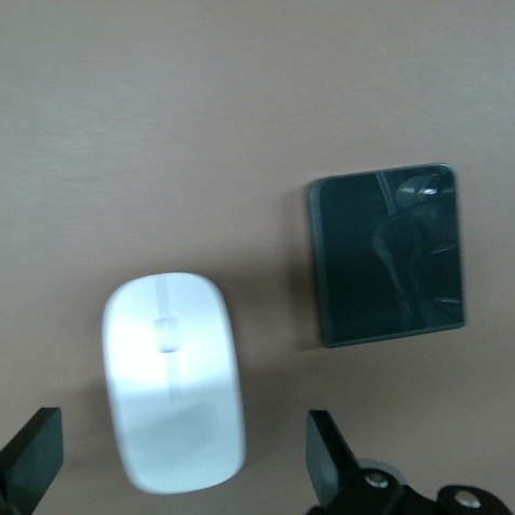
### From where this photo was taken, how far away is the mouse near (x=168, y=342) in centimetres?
About 20.0 cm from the camera.

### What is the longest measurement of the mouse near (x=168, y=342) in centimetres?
Estimated 11.5 cm.

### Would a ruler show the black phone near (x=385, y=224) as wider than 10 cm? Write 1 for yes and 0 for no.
0

